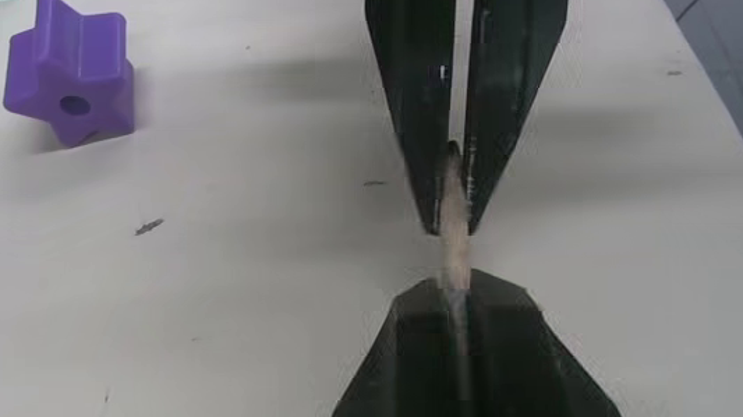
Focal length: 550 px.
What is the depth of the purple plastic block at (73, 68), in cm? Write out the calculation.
Physical size ≈ 3.9 cm
Endpoints: (65, 145), (79, 13)
Apparent size = √((79 − 65)² + (145 − 13)²) = 133 px
Distance from the camera = focal length × physical size ÷ apparent size = 550 × 3.9 ÷ 133 = 16.1 cm
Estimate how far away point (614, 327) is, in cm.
12.3
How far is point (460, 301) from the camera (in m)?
0.087
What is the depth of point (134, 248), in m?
0.147
